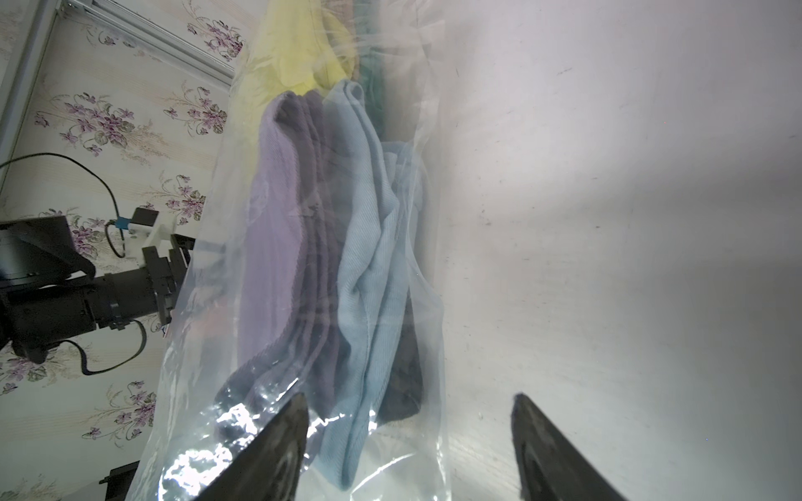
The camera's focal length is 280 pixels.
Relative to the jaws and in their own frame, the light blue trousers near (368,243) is 2.5 cm to the left, 0.6 cm up and 11.0 cm forward.
